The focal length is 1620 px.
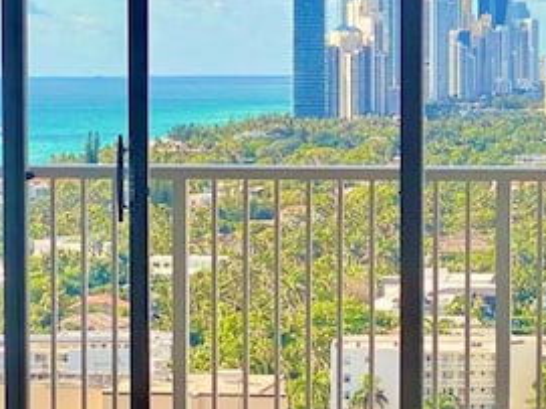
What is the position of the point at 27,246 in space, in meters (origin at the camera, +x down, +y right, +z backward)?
(0.13, -0.75, -4.96)

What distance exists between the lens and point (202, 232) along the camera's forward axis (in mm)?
5224

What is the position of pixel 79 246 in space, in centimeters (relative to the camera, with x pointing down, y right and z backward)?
(13, -59, -496)

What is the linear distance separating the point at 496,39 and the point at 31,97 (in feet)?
4.59

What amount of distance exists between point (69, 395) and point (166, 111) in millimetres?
938

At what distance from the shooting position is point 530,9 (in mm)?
4731

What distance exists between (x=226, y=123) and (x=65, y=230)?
1.93 ft

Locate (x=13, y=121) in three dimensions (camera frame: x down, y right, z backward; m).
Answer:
(-0.25, -0.78, -4.91)

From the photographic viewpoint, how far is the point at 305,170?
5.12 m

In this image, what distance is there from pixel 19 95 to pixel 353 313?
1289 millimetres

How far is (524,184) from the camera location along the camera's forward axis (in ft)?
16.6

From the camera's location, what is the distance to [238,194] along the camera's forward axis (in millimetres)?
5184

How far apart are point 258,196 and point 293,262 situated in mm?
308

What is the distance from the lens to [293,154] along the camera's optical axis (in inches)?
197

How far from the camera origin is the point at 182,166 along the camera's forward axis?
506 cm

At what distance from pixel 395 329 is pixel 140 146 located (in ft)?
3.18

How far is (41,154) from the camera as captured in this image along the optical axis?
16.1 ft

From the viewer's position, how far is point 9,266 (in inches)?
195
